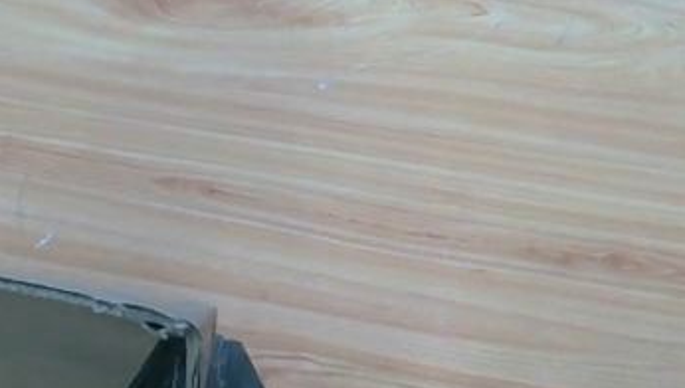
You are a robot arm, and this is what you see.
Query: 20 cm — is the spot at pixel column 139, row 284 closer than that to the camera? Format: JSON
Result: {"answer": false}
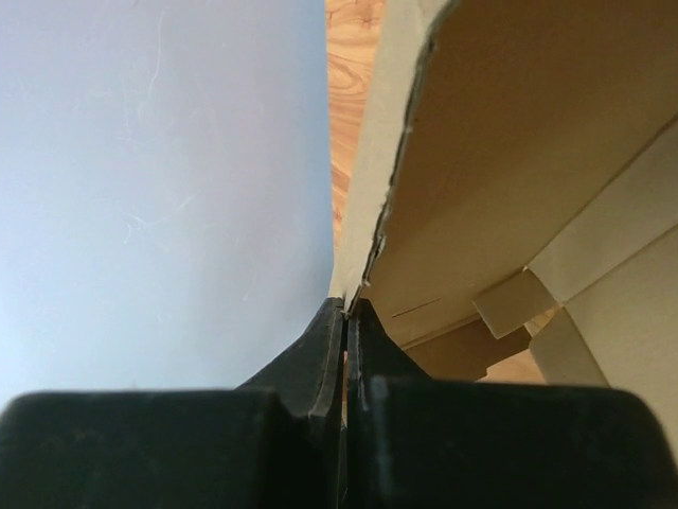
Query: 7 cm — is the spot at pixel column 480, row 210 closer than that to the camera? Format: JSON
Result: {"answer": false}
